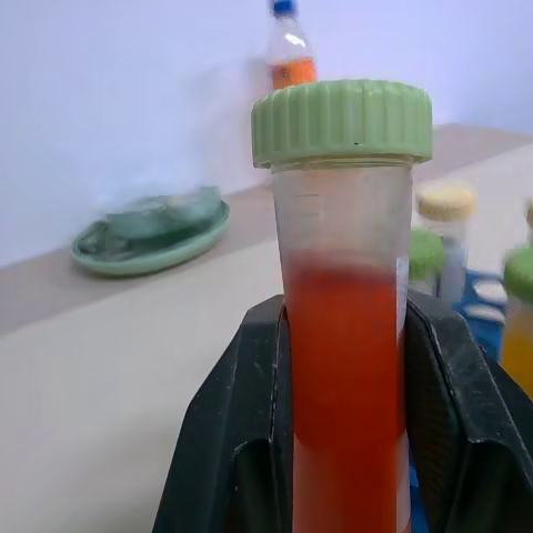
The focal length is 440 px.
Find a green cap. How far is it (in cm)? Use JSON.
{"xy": [359, 117], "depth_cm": 6.9}
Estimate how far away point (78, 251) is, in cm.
53.9
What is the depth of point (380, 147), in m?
0.07
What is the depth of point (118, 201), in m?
0.61
